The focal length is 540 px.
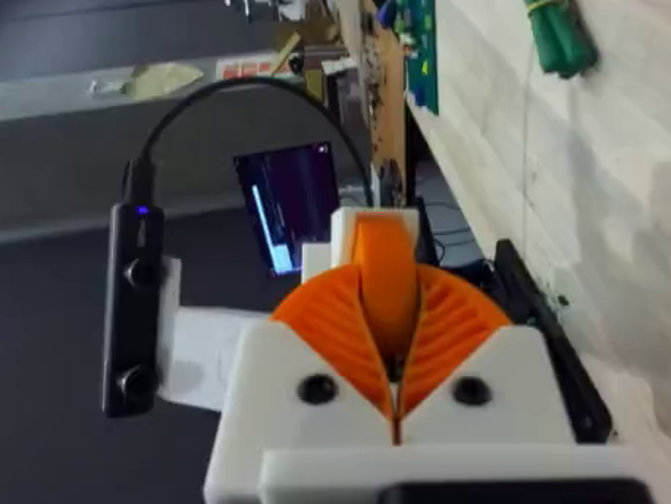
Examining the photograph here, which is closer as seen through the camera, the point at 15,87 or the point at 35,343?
the point at 35,343

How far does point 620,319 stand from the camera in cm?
32.1

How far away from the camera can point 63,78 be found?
3531 mm

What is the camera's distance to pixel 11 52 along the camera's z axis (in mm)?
5033

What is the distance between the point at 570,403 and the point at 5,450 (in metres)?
2.698

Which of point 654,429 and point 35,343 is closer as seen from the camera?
point 654,429

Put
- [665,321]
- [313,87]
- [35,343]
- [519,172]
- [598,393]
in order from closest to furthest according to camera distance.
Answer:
[665,321], [598,393], [519,172], [35,343], [313,87]

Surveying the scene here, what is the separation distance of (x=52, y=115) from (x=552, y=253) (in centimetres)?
339.4

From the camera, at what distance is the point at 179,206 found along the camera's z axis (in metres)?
3.818

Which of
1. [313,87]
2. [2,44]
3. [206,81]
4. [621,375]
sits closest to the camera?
[621,375]

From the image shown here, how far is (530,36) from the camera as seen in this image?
38.9cm

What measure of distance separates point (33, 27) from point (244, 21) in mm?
2027

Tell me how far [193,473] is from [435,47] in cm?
215.1

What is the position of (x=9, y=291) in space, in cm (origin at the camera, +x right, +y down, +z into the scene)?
(-183.8, 22.4, 321.2)

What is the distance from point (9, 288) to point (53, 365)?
0.730 meters

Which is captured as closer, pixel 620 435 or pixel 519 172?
pixel 620 435

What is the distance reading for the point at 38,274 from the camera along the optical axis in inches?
130.31

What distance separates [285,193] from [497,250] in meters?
1.918

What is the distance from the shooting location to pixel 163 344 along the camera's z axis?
0.337 metres

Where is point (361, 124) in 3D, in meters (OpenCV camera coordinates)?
(0.149, -0.709, 2.964)

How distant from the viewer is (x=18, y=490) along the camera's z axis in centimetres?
230.2

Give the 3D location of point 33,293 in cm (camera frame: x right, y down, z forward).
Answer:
(-170.0, 23.2, 319.2)

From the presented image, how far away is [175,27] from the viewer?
5435 mm
